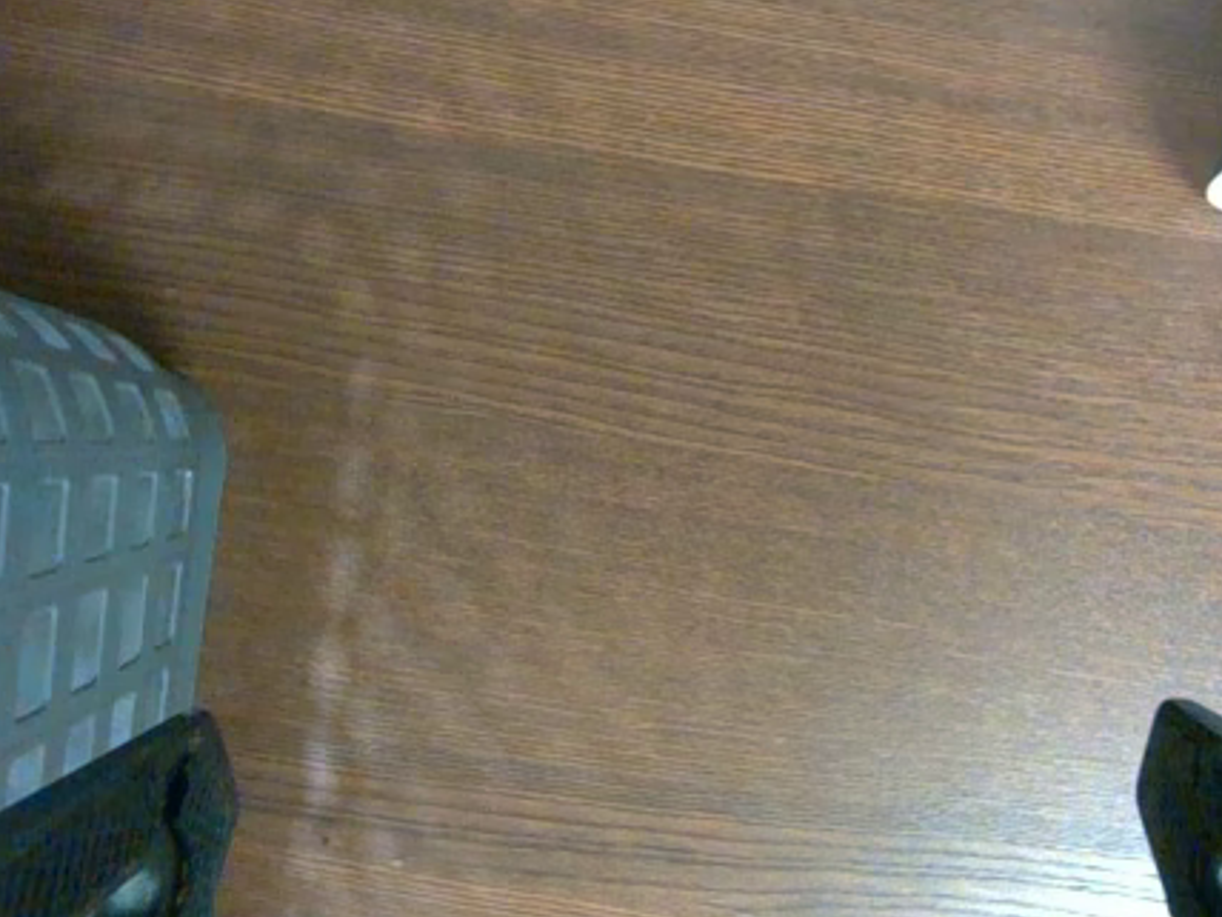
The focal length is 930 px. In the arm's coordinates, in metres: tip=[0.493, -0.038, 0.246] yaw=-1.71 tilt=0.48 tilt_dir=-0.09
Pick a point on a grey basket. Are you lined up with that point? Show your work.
Grey basket: at (1, 458)
Where the gripper would land: (712, 536)
Error right in the picture ≈ -0.160 m
Error up in the picture ≈ 0.028 m
Picture right, in the arm's axes = (cos(yaw), sin(yaw)) = (cos(-1.71), sin(-1.71)) = (-0.139, -0.990)
Picture up, in the arm's axes = (-sin(yaw), cos(yaw)) = (0.990, -0.139)
Move = error right · picture right + error up · picture up = -0.160 · (-0.139, -0.990) + 0.028 · (0.990, -0.139) = (0.050, 0.155) m
Goal = tip + move = (0.493, -0.038) + (0.050, 0.155) = (0.543, 0.117) m
Distance to move = √(0.050² + 0.155²) = 0.163 m
Lined up (within 0.02 m)? 0.163 ≥ 0.02, so no
